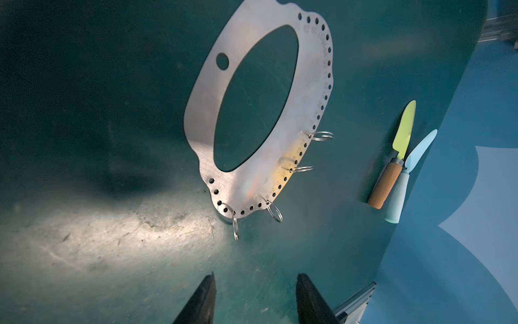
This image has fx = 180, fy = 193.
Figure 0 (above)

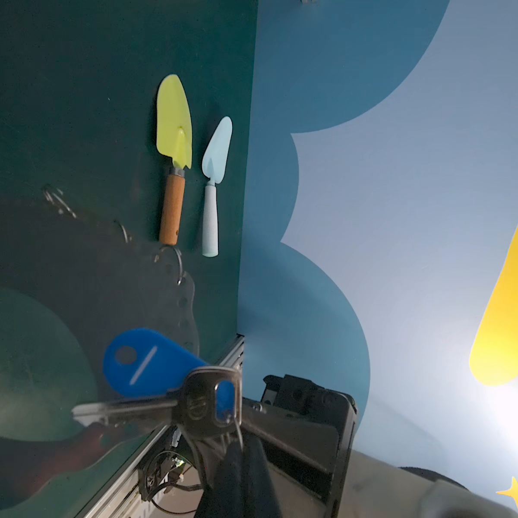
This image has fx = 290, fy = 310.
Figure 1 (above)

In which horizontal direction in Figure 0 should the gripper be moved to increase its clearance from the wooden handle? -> Left
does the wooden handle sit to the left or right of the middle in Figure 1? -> Left
